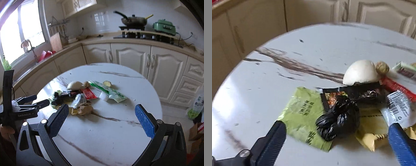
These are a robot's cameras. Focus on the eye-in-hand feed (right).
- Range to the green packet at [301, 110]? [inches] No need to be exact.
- roughly 8 in
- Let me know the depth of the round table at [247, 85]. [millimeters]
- roughly 245 mm
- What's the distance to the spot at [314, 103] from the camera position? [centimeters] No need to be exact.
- roughly 21 cm
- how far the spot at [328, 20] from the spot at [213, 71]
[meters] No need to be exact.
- roughly 0.76 m
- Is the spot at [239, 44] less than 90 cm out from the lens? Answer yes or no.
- yes
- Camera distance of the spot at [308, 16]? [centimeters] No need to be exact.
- roughly 95 cm
